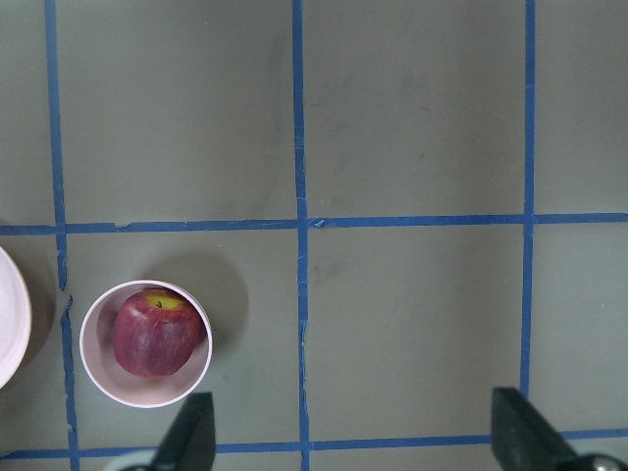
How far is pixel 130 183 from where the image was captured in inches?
17.88

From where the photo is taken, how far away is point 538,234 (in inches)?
18.59

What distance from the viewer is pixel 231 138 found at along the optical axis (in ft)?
1.488

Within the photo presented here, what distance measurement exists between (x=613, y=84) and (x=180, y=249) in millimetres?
472

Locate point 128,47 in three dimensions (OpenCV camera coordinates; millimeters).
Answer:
(-183, -185, 443)

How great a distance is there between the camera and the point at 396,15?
1.472ft

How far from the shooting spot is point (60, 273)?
459 mm

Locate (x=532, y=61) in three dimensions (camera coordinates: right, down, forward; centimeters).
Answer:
(21.8, -17.7, 45.6)

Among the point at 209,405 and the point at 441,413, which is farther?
the point at 441,413

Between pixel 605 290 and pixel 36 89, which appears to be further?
pixel 605 290

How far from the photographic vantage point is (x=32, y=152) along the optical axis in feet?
1.470

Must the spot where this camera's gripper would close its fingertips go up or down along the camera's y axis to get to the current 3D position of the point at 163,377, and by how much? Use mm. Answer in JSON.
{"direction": "down", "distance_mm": 79}

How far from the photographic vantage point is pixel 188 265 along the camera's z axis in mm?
464

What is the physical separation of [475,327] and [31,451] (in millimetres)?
484

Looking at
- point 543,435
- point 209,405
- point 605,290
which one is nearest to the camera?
point 543,435

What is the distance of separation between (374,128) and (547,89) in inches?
7.07

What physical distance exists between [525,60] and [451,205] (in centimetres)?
16.2

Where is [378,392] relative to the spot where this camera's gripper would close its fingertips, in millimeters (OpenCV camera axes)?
(54, 106, 320)

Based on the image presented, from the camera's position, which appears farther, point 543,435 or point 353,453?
point 353,453

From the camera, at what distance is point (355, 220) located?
0.465 meters

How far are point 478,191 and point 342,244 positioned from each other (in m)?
0.149

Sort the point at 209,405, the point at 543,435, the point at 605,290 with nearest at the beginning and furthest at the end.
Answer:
1. the point at 543,435
2. the point at 209,405
3. the point at 605,290

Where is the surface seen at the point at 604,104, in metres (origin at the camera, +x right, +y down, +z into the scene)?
(0.295, -0.135, 0.462)

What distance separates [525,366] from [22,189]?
0.548m

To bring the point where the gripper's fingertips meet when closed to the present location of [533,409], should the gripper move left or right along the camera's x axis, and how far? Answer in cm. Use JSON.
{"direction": "right", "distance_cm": 5.0}

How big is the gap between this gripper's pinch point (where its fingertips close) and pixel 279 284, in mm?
312

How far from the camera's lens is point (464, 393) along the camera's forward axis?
0.484 m
